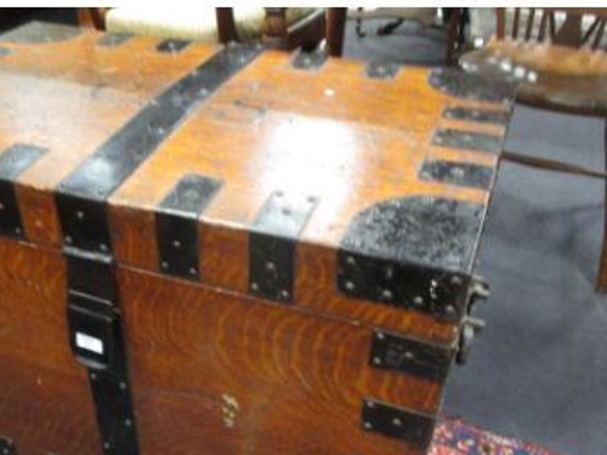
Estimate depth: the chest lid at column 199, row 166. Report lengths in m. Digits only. 1.3
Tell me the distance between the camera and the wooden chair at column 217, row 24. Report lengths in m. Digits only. 2.1
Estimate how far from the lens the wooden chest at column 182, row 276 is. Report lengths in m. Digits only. 1.3
